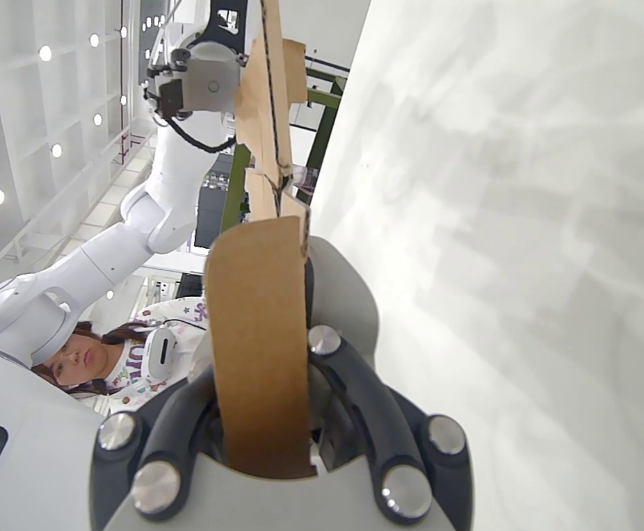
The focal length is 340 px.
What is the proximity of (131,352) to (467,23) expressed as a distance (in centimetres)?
104.6

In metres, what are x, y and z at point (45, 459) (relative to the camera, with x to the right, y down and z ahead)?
(-0.309, 0.219, 0.342)

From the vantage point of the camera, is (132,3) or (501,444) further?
(132,3)

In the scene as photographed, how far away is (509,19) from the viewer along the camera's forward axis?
240mm

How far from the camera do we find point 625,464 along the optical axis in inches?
5.74

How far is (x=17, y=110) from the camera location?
4.045 metres

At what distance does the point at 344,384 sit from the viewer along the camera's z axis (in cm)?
7.8

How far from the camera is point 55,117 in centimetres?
474.0

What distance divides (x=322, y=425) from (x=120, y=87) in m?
7.994

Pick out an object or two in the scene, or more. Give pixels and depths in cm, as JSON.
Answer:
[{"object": "cardboard strip", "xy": [256, 356], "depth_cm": 7.8}]

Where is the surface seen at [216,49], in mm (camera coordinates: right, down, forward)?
(-90, -185, 269)

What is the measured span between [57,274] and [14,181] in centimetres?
551.5

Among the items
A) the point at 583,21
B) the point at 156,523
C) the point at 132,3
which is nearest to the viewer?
the point at 156,523

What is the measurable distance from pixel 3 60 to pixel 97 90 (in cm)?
189.3

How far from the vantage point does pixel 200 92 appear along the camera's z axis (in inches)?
9.93

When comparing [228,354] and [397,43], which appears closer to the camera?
[228,354]

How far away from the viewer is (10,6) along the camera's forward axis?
3549mm

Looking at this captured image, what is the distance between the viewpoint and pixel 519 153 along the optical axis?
0.736ft
